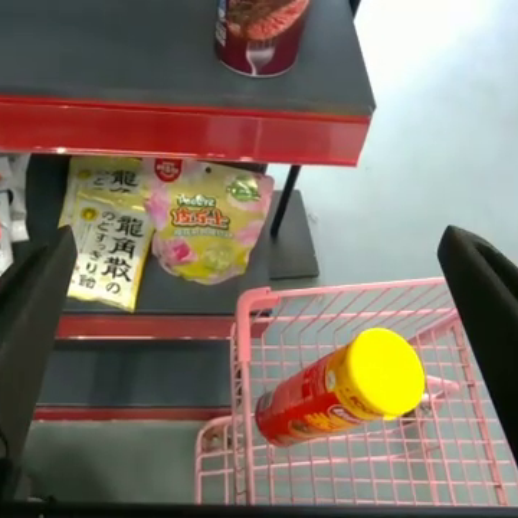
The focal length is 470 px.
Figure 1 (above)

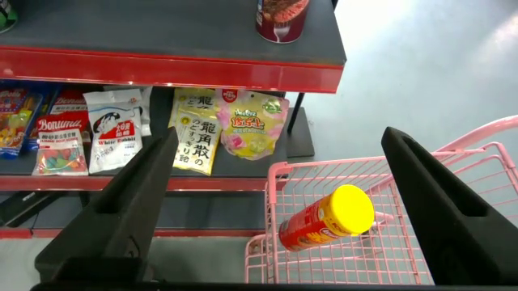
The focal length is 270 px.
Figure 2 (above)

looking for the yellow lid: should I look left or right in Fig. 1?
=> right
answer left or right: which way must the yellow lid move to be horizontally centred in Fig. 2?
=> left
